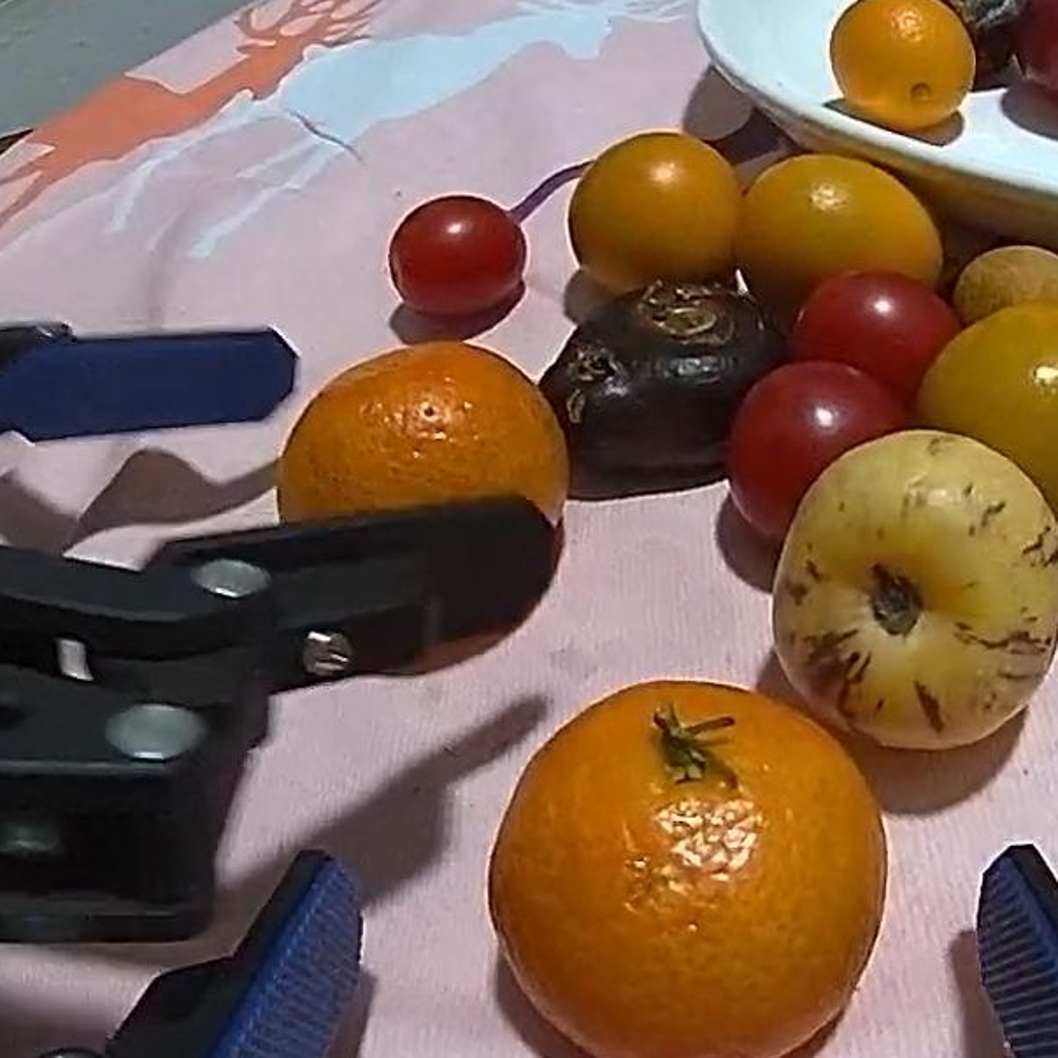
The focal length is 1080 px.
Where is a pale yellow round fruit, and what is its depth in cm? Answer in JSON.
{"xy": [925, 558], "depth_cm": 12.8}
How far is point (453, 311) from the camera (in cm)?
22.8
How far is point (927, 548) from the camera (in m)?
0.128
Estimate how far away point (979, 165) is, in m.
0.185
